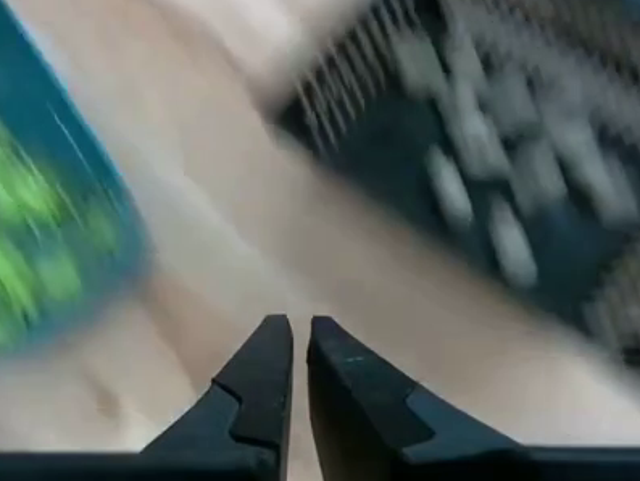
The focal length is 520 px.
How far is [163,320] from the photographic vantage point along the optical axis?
0.219 metres

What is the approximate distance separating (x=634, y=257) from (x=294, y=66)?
16.2 centimetres

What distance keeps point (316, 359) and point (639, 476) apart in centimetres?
5.6

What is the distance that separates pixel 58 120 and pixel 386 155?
150 mm

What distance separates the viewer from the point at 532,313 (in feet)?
0.720

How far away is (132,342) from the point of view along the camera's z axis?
0.711 feet

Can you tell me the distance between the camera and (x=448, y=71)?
0.235m

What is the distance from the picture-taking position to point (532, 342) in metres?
0.218

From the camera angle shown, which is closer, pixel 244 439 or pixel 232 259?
pixel 244 439

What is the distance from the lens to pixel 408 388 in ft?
0.247

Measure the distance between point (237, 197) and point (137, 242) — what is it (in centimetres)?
4.8

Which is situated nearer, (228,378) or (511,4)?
(228,378)

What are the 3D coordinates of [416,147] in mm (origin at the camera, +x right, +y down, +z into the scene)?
(41, -40, 233)

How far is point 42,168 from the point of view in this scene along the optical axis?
225mm

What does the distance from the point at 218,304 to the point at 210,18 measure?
0.454 ft

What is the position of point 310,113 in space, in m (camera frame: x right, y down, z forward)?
(-0.004, -0.047, 0.199)

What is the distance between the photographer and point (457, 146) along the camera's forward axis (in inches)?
9.08

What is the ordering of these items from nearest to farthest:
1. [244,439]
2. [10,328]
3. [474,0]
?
1. [244,439]
2. [10,328]
3. [474,0]

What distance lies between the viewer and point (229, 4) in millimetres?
253

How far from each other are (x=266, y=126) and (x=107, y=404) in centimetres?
14.0

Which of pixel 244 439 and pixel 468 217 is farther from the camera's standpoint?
pixel 468 217

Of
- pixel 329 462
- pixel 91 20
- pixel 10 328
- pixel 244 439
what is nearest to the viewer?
pixel 244 439

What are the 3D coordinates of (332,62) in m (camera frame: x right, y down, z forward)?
(0.004, -0.065, 0.197)
